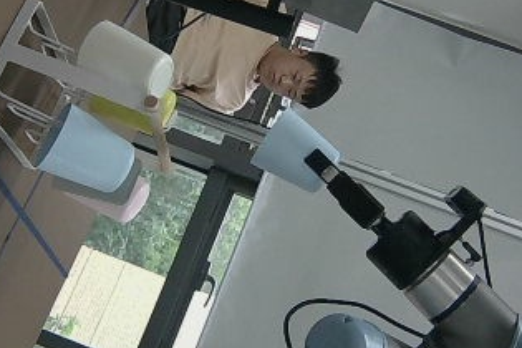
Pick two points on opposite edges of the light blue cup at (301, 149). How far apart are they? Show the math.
Physical size ≈ 6.8 cm
Edges: (282, 177), (314, 131)
Size in the image = sqrt((314 - 282)^2 + (177 - 131)^2) = 56 px
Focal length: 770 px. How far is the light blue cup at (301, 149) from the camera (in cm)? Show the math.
Depth = focal length * physical size / size in the image = 770 * 6.8 / 56 = 93.5 cm
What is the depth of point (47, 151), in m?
0.765
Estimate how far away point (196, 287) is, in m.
2.803
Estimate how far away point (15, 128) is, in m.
0.893
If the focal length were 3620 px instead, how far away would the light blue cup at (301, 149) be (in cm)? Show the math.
Depth = focal length * physical size / size in the image = 3620 * 6.8 / 56 = 439.6 cm
